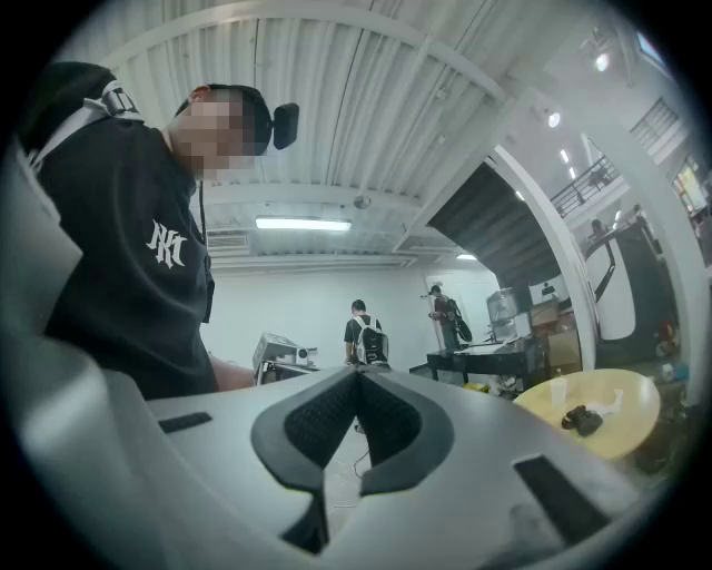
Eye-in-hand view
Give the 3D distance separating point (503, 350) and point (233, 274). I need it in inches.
148.9

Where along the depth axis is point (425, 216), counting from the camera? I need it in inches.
88.4

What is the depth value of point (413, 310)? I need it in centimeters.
345.4

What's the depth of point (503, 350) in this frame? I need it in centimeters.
89.1

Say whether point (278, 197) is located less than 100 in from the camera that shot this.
Yes

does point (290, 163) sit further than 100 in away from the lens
No

